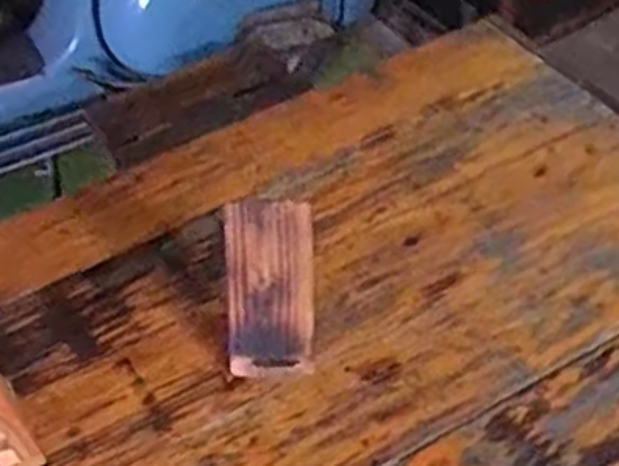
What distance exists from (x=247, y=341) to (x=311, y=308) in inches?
2.53

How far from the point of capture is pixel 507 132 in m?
1.041

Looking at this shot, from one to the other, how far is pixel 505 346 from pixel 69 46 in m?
1.105

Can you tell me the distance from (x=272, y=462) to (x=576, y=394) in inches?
10.56

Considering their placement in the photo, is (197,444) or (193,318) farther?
(193,318)

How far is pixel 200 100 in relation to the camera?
1604mm

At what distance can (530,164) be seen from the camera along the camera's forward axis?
0.996 meters

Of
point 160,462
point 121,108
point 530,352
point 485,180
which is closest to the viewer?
point 160,462

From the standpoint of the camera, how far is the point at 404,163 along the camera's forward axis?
999 millimetres

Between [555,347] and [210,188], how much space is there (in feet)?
1.282

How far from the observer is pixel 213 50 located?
1.616 m

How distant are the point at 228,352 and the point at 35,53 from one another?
1.132 meters

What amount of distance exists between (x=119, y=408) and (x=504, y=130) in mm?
540

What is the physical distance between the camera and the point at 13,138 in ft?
4.960

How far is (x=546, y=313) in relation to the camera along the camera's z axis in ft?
2.774

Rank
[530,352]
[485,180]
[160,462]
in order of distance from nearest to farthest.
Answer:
[160,462]
[530,352]
[485,180]

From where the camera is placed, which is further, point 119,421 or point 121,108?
point 121,108

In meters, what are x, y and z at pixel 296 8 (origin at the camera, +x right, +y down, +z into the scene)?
(-0.026, -0.416, 1.709)

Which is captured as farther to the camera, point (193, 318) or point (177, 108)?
point (177, 108)

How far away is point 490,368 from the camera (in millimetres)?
810

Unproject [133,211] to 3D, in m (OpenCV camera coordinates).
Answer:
(-0.185, -0.022, 0.946)

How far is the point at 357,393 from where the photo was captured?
787 mm

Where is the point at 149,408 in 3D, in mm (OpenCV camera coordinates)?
(-140, 153, 777)
